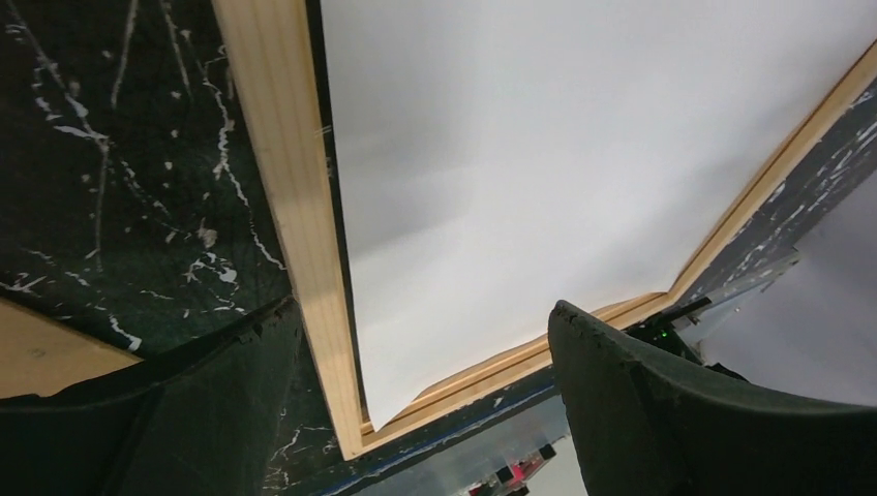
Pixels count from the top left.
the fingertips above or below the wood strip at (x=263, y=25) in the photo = below
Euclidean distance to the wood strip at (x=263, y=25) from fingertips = 0.092 m
